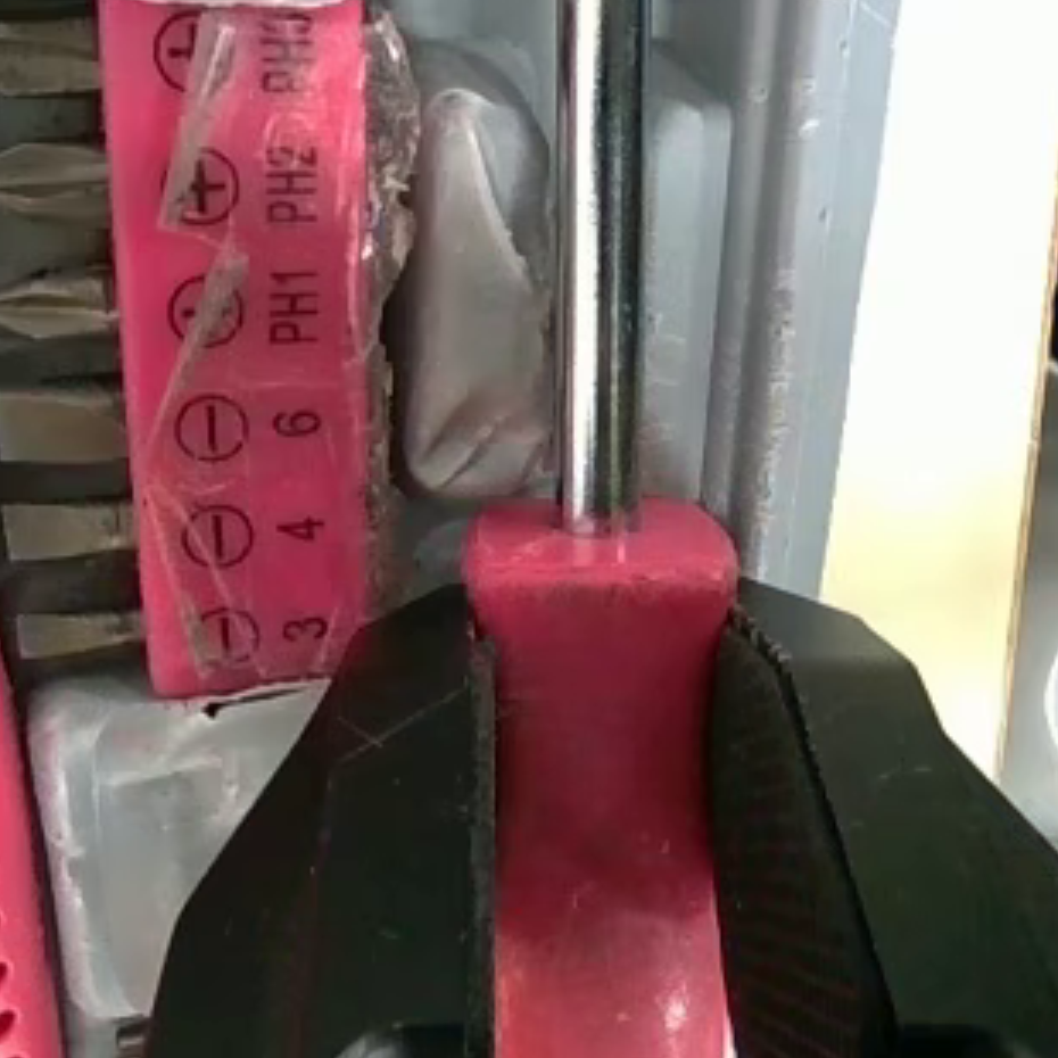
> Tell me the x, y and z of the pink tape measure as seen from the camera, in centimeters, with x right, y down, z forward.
(-1.4, -2.5, 8.1)
